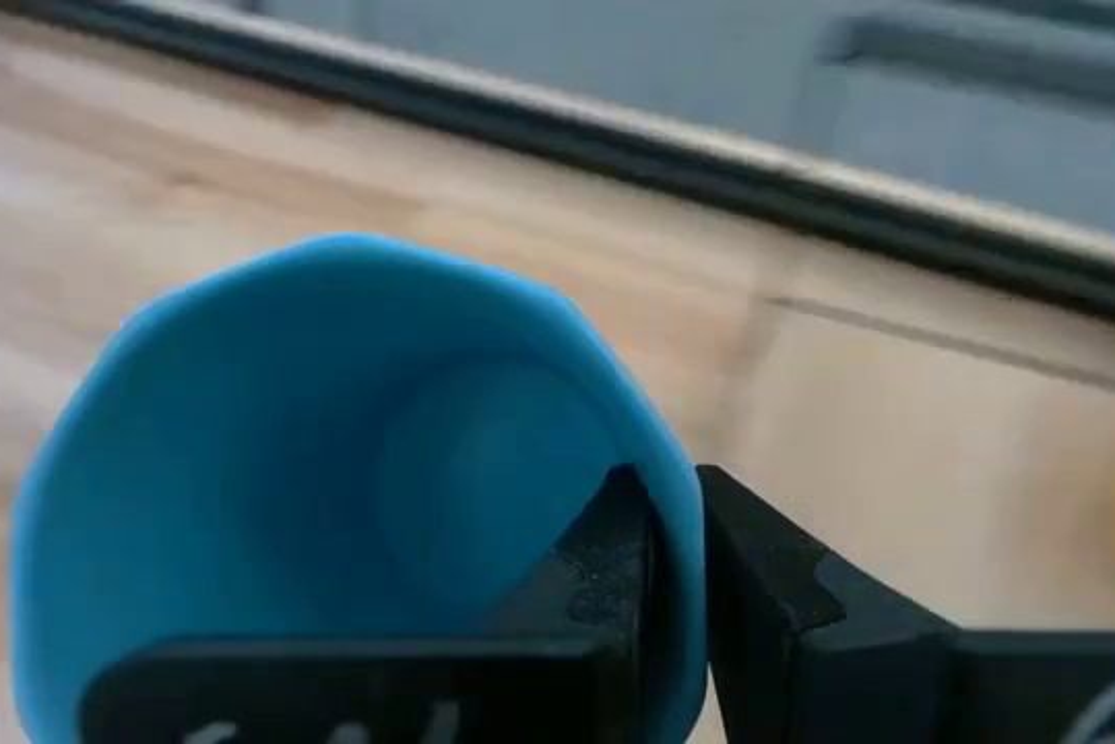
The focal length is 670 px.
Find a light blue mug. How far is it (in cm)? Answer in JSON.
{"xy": [347, 426], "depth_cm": 13.3}
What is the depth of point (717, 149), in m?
0.312
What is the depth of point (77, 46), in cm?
40.2
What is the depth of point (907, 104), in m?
0.960
